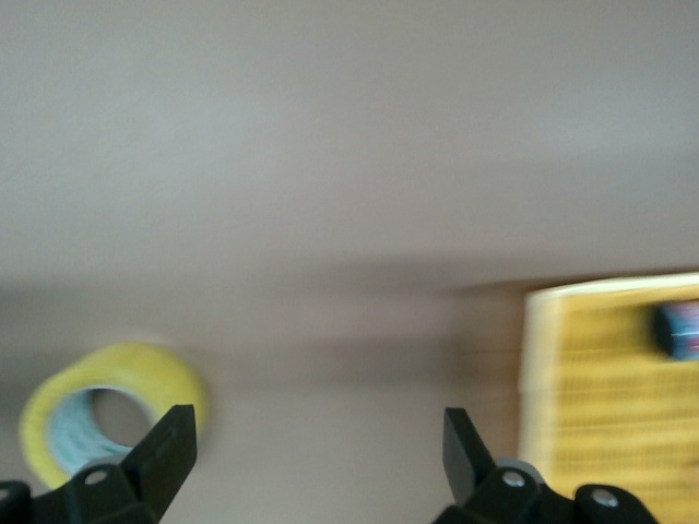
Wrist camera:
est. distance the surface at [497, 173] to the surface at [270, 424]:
11.0 inches.
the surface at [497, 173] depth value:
13.2 inches.
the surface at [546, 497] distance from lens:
4.0 inches.
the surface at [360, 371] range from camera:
13.9 inches.
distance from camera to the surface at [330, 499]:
14.6 inches.
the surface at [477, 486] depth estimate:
4.4 inches.
